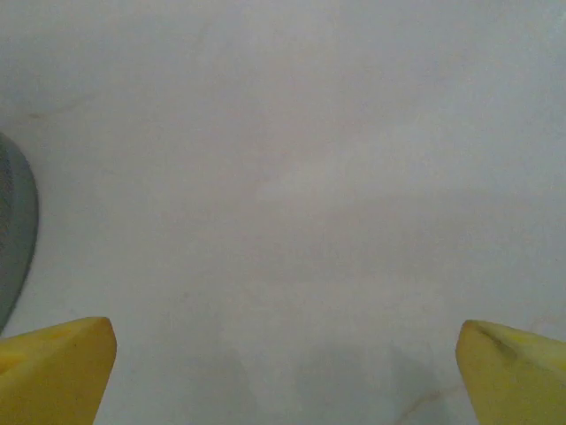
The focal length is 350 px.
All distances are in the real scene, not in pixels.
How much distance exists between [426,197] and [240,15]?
0.582 ft

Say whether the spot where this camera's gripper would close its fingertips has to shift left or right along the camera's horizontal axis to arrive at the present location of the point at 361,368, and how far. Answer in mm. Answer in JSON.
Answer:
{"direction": "right", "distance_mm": 31}

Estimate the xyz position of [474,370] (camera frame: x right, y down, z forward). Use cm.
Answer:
(4.9, 4.0, 8.7)

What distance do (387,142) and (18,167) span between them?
0.207m

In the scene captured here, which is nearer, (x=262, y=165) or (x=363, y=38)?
(x=262, y=165)

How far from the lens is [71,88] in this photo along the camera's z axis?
22.9 cm

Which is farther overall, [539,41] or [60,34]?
[60,34]

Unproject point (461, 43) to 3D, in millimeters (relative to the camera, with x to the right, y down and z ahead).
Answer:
(108, -102, 207)

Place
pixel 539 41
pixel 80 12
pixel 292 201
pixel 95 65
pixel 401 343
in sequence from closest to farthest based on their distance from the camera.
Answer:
pixel 401 343
pixel 292 201
pixel 539 41
pixel 95 65
pixel 80 12

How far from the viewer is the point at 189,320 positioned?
0.518 feet

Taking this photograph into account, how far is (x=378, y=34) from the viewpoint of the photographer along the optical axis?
0.716 feet

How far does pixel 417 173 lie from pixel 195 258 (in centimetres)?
11.9

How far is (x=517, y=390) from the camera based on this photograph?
72 mm

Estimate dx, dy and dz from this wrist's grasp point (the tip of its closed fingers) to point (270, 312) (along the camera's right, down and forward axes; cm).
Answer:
(-0.6, 1.1, 6.1)

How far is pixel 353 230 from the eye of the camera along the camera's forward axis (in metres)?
0.167

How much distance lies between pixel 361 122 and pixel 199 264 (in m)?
0.115

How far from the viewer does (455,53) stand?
20.5cm

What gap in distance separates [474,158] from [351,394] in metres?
0.128

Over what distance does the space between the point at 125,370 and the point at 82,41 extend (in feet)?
0.750

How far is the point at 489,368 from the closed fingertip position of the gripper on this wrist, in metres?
0.049

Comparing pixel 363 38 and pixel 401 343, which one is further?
pixel 363 38

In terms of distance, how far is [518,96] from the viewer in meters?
0.187

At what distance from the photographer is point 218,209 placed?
0.589ft

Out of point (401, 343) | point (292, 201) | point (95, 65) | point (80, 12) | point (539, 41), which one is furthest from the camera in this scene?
point (80, 12)

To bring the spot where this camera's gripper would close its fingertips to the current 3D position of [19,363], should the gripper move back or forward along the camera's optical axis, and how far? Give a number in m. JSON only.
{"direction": "back", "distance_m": 0.026}

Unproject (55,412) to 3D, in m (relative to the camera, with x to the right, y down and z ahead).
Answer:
(-0.047, 0.042, 0.072)

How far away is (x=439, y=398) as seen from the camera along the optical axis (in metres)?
0.134
